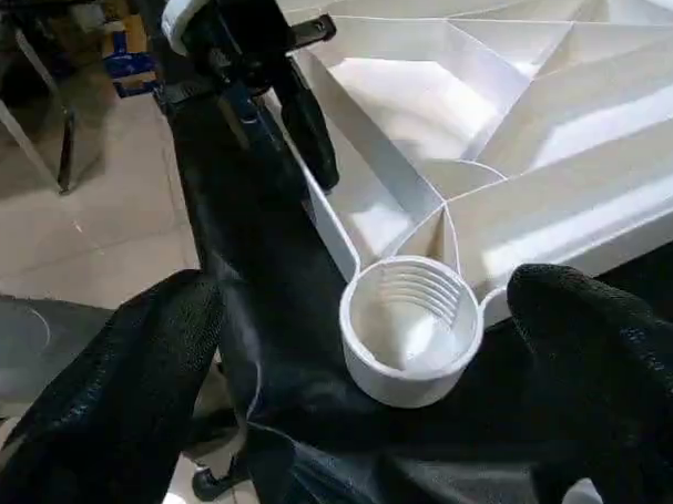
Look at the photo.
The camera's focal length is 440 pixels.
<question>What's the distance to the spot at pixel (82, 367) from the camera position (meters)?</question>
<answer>around 0.063 meters</answer>
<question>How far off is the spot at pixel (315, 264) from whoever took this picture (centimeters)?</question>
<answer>around 24.3 centimeters</answer>
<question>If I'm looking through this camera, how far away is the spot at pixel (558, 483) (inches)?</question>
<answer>around 6.9 inches</answer>
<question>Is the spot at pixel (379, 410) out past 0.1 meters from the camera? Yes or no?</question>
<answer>yes</answer>
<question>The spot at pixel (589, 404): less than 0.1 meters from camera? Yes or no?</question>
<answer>yes</answer>
